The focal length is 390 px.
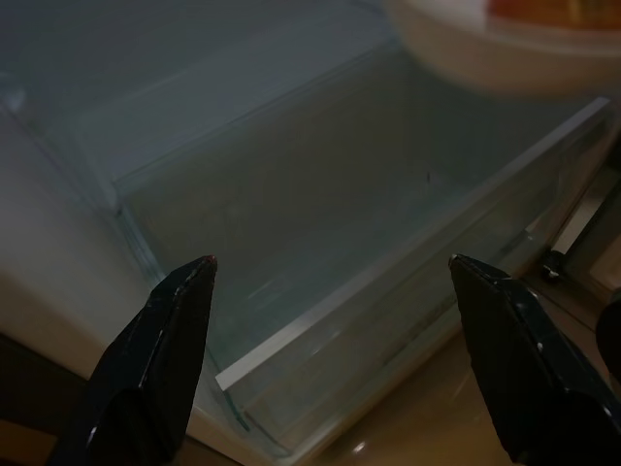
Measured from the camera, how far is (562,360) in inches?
2.62

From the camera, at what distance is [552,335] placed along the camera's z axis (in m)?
0.07

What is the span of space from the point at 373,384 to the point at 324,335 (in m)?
0.21

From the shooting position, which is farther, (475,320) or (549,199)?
(549,199)

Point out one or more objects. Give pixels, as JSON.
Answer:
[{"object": "clear bottom drawer", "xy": [320, 244]}]

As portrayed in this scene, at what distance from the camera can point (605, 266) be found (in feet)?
1.83

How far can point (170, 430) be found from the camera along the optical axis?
0.236ft

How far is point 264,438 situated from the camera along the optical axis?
0.36 metres

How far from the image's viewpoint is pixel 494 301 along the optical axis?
8.3 cm

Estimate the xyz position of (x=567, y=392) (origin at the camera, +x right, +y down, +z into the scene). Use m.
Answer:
(0.042, 0.026, 0.063)

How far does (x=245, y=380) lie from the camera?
266mm

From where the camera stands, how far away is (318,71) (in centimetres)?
47.2

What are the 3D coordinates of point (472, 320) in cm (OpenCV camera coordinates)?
(3.9, 2.1, 9.4)

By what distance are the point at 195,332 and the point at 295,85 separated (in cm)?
42.3

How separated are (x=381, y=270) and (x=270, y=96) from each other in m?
0.26

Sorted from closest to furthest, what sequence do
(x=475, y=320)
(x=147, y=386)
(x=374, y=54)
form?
(x=147, y=386)
(x=475, y=320)
(x=374, y=54)

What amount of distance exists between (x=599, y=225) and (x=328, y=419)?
0.47m

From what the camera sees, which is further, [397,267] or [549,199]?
[549,199]
